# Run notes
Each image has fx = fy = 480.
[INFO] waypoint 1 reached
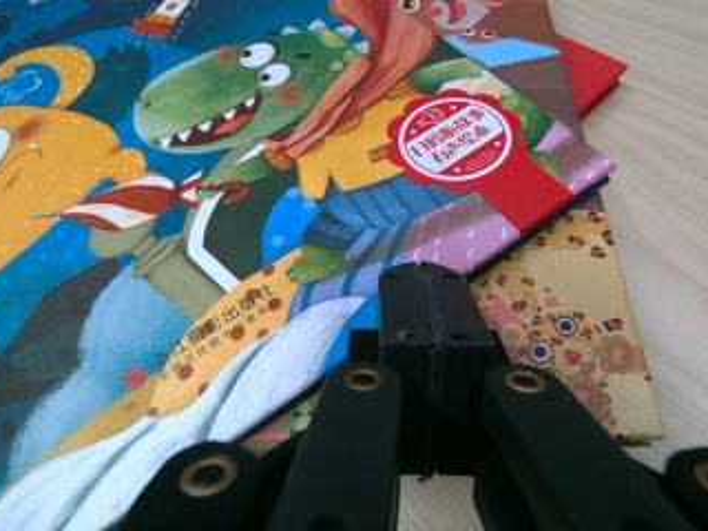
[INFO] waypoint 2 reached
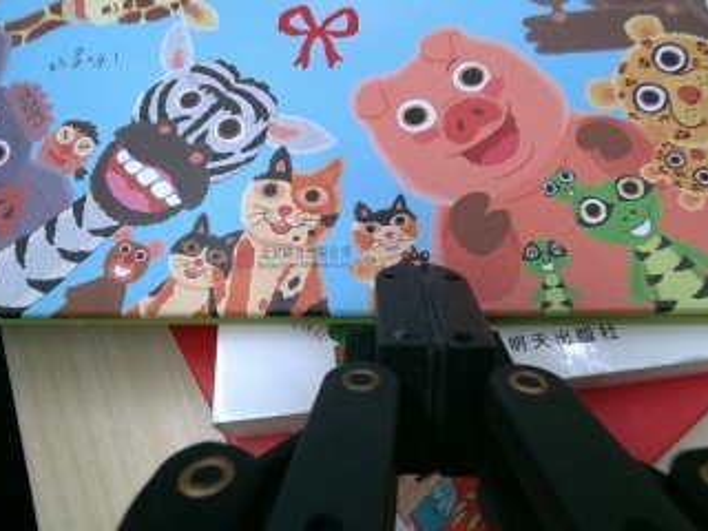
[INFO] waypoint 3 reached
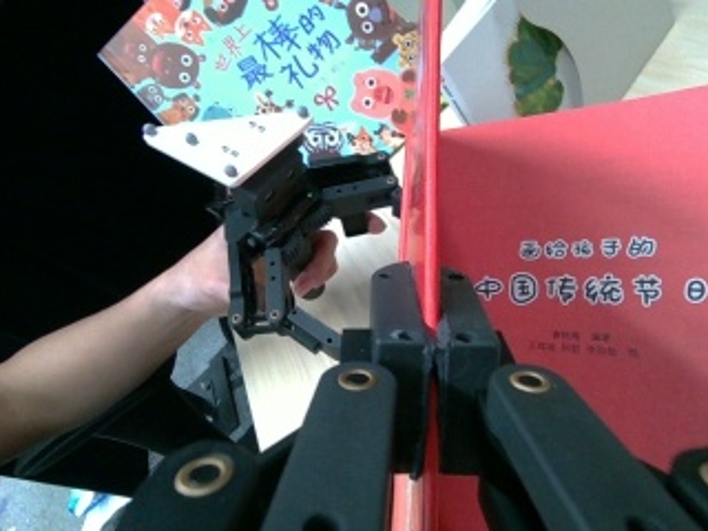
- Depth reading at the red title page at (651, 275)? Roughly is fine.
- About 19 centimeters.
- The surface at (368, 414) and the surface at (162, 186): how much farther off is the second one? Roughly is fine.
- About 117 centimeters.
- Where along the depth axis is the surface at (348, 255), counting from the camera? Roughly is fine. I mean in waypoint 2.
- About 10 centimeters.
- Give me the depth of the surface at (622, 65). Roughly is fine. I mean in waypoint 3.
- About 33 centimeters.
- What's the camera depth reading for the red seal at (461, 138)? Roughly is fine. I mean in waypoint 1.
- About 12 centimeters.
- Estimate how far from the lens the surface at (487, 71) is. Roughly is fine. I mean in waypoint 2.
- About 11 centimeters.
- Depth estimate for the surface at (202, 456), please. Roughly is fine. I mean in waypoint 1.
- About 6 centimeters.
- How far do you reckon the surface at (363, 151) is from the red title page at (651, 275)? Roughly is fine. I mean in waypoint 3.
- About 34 centimeters.
